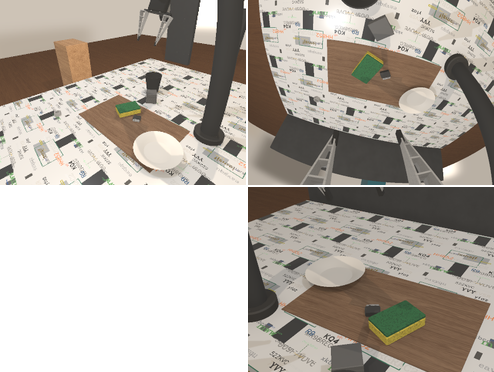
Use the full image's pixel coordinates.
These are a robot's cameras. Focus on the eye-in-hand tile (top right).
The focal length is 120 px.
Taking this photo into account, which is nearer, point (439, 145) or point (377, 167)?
point (377, 167)

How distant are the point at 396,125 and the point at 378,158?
255 mm

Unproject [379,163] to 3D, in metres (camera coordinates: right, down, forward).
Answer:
(0.061, 0.421, 0.647)

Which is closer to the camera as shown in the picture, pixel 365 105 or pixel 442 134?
pixel 365 105

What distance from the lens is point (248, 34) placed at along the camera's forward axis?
885 millimetres

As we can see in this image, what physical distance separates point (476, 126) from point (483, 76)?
7.640ft

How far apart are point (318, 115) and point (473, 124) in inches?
36.61

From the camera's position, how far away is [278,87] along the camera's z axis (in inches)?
19.33

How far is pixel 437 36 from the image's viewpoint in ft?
0.94

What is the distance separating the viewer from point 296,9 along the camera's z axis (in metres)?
0.25

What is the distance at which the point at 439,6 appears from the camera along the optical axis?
0.23 metres

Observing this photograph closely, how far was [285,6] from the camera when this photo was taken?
0.24m

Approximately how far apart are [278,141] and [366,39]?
2.397 ft

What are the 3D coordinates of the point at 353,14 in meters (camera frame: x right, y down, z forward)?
(-0.039, -0.203, 0.271)

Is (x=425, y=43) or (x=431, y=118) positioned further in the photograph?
(x=431, y=118)

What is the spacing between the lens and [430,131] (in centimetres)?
61.7

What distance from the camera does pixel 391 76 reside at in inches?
15.63

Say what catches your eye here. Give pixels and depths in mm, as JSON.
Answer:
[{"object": "plug", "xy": [385, 74], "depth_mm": 382}, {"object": "plate", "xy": [416, 100], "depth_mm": 455}, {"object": "nut", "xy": [317, 99], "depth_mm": 498}, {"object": "sponge", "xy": [367, 67], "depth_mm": 352}, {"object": "block", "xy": [380, 27], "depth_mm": 253}]
